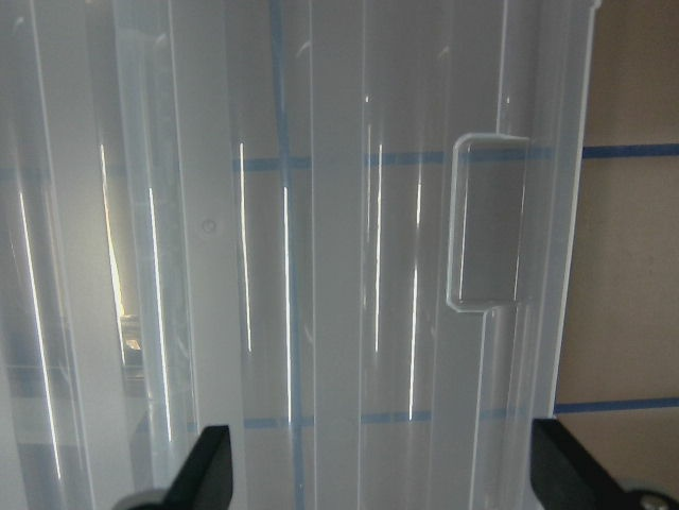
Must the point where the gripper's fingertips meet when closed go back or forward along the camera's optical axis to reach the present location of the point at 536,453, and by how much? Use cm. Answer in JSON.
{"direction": "back", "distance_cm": 1.9}

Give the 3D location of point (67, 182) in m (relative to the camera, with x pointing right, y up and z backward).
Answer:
(-0.222, 0.059, -0.398)

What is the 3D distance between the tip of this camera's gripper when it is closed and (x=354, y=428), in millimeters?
322

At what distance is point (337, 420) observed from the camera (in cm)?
46.1

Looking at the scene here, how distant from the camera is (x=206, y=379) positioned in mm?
443

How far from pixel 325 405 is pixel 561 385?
223 millimetres

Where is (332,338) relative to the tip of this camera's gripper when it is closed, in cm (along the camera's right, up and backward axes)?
(-2.0, -1.7, -28.3)

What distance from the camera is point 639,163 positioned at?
41.8 centimetres

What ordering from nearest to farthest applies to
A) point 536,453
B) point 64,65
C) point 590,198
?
point 536,453 < point 64,65 < point 590,198

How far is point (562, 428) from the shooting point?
0.137 meters

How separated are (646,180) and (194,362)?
423mm

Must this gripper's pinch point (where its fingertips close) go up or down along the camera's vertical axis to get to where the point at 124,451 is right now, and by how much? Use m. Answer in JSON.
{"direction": "down", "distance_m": 0.122}

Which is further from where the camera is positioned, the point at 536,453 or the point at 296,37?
the point at 296,37

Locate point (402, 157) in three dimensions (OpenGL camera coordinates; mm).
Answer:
(51, 81, -412)

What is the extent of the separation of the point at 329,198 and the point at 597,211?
0.763ft

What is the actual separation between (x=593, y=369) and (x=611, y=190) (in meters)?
0.166

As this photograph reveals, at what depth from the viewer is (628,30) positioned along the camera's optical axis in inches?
15.52

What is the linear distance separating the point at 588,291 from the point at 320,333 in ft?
0.797

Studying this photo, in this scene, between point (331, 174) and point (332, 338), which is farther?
point (332, 338)

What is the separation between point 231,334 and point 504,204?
0.859ft

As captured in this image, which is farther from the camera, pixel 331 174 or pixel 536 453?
pixel 331 174

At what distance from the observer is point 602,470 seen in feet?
0.377

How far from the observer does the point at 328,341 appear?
0.443 metres

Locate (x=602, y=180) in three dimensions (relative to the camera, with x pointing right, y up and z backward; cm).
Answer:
(22.2, 6.4, -42.1)

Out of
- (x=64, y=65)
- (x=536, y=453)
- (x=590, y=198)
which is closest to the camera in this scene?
(x=536, y=453)

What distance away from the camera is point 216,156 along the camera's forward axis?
40.3cm

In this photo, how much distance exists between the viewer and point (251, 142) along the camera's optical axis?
404 millimetres
